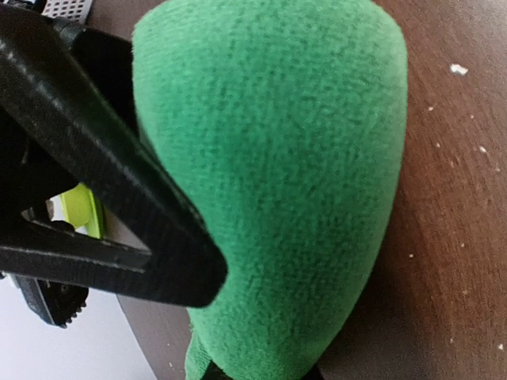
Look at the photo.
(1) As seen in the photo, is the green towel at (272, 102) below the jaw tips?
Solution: No.
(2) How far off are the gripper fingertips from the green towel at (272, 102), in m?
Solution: 0.084 m from the fingertips.
